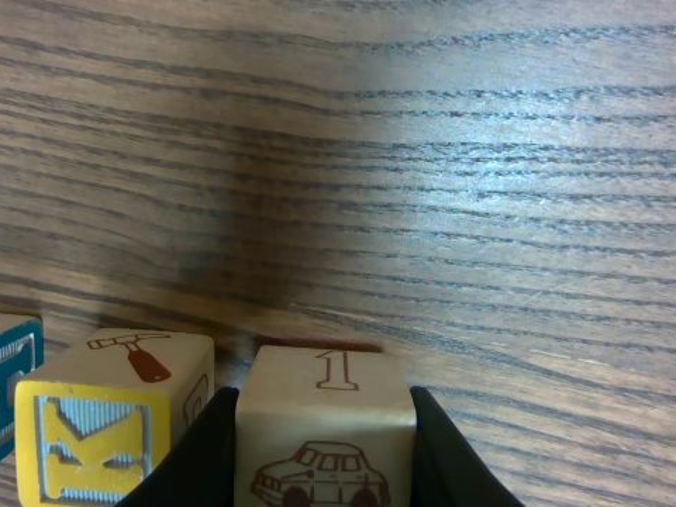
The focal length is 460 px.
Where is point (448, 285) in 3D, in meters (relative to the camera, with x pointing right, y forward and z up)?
(0.025, 0.108, -0.007)

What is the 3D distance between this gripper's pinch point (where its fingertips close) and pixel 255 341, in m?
0.024

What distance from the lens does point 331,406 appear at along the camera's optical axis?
8.0cm

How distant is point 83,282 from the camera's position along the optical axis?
4.28 inches

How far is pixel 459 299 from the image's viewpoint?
10.8 centimetres

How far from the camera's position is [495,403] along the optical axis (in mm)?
112

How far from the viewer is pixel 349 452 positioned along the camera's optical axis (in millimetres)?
78

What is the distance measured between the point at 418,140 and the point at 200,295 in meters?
0.062

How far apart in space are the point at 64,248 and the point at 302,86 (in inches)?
2.73

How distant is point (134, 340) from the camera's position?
102 mm

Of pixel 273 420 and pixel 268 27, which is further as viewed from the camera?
pixel 268 27

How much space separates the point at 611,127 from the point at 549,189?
18 mm

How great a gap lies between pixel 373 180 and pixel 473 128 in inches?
0.96

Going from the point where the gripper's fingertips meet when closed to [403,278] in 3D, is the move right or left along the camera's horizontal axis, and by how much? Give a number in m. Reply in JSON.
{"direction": "right", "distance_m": 0.022}

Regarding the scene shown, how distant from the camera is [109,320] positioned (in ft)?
0.361

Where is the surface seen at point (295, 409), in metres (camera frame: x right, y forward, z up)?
(-0.007, 0.078, -0.027)

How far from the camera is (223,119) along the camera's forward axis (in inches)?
4.03

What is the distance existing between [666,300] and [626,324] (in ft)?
0.033

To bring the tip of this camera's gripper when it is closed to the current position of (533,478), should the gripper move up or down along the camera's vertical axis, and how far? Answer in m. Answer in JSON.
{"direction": "down", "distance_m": 0.022}

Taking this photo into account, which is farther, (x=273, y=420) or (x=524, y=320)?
(x=524, y=320)

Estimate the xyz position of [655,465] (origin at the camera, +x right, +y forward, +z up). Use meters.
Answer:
(0.077, 0.114, -0.051)

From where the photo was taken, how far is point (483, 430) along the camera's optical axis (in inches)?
4.46

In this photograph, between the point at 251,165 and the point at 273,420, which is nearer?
the point at 273,420

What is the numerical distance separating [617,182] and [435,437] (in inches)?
2.80

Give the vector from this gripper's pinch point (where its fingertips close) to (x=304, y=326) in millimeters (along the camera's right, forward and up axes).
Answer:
(-1, 15, 17)
